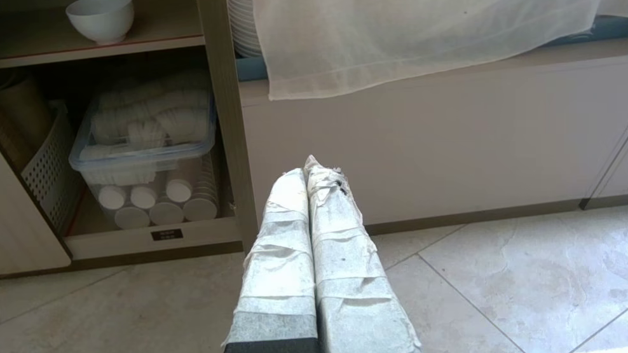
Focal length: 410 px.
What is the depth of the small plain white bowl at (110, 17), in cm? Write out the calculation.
Real size ≈ 10.5 cm
Edge pixels: (72, 24), (133, 14)
Apparent size = √((133 - 72)² + (24 - 14)²) = 62 px
Distance from the camera = focal length × real size / apparent size = 410 × 10.5 / 62 = 69.4 cm
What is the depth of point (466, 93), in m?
0.79
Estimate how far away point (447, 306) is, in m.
0.88
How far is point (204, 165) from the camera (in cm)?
89.0
